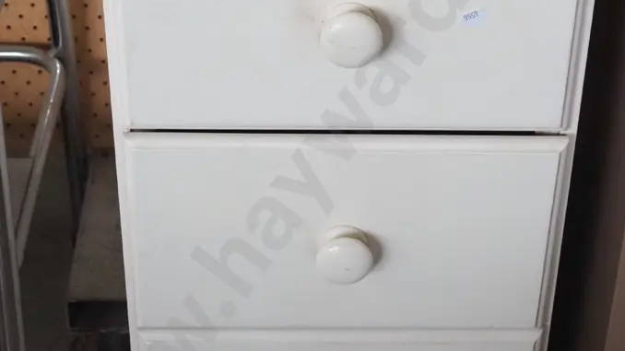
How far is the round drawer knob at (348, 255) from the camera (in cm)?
152.0
